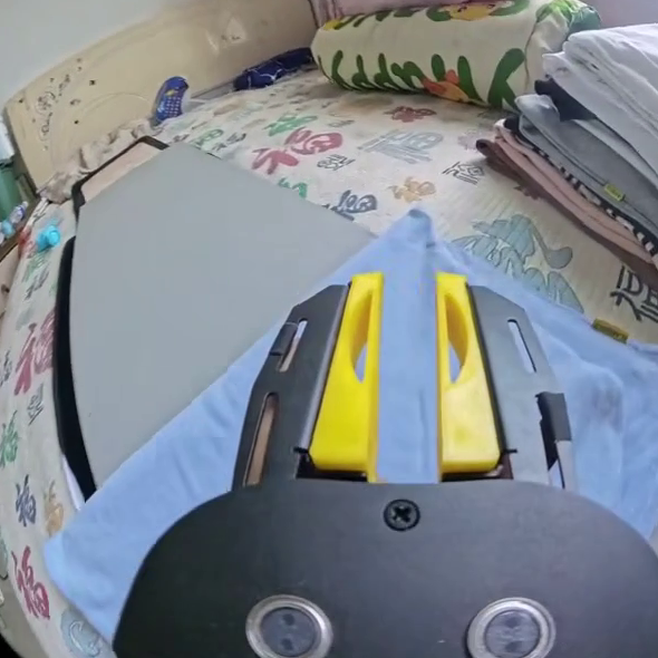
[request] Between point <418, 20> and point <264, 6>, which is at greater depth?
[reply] Point <264, 6>
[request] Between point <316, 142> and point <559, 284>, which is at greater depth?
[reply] Point <316, 142>
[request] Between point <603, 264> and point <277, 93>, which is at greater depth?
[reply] Point <277, 93>
